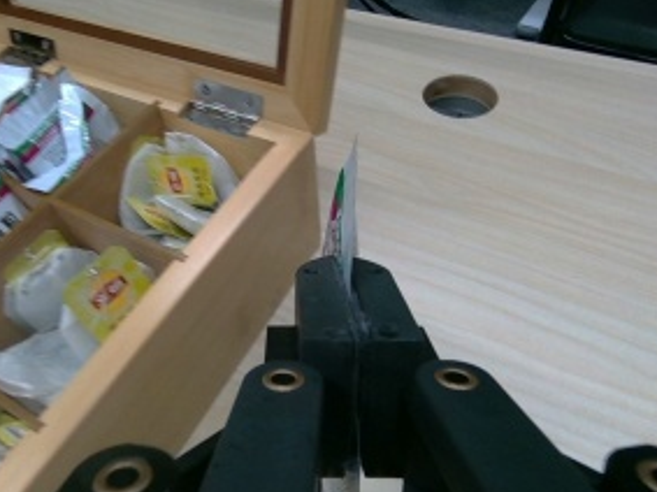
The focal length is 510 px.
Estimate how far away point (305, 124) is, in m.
0.22
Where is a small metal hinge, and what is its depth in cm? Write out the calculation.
Location: (224, 107)
Endpoints: (219, 127), (231, 87)
Apparent size = √((231 - 219)² + (127 - 87)²) = 42 px
True size ≈ 2.0 cm
Distance = focal length · true size / apparent size = 510 · 2.0 / 42 = 24.3 cm
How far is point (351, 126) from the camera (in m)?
0.33
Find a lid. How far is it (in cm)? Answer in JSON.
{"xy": [272, 47], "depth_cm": 22.2}
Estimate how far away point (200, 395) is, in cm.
21.1
